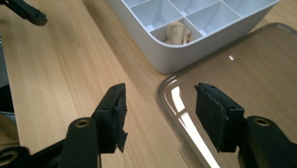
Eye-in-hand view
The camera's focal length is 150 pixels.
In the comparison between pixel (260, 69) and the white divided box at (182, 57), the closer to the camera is the white divided box at (182, 57).
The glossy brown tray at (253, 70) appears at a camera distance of 26.1 cm.
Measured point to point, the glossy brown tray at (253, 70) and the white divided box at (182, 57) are 14.2 cm apart.
